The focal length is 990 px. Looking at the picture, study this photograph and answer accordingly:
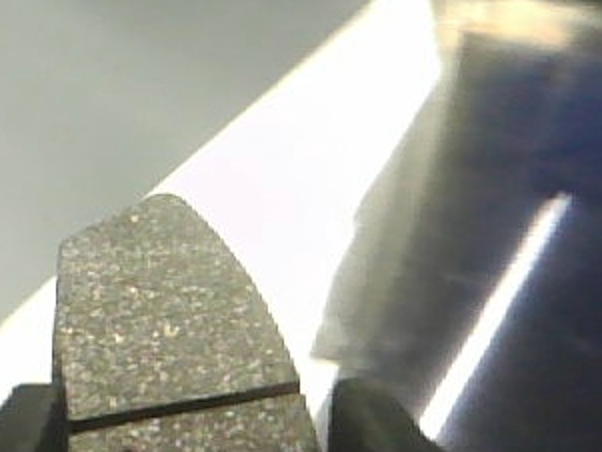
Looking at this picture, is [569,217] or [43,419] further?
[569,217]

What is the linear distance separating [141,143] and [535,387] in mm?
1352

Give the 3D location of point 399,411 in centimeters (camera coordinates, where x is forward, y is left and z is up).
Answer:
(11.5, -1.1, -2.1)

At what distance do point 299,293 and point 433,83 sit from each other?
0.166 metres

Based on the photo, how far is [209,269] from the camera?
0.155m

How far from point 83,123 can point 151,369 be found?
1.659 metres

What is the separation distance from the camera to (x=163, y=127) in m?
1.723

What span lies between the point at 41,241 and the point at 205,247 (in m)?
1.443

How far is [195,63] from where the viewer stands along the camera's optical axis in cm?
184.6

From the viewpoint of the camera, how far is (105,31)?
1.923m

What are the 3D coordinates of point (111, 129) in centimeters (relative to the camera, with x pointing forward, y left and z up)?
(172.3, 33.6, 17.2)

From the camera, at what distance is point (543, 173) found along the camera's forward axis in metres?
0.499

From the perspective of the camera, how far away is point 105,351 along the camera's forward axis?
0.136 meters

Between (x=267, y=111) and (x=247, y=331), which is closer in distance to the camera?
(x=247, y=331)

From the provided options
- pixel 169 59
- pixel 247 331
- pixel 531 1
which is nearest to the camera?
pixel 247 331

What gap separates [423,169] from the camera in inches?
19.78

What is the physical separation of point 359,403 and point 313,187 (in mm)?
384

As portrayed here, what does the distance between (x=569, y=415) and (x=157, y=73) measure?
1514 millimetres

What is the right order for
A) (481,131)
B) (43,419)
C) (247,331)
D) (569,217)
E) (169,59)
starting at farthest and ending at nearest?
(169,59) → (481,131) → (569,217) → (247,331) → (43,419)

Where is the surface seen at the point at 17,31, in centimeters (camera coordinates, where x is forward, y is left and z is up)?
(193.5, 57.0, 39.3)

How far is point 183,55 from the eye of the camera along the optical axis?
1.861 metres

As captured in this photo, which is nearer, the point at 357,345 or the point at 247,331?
the point at 247,331

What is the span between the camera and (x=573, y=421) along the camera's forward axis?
15.84 inches
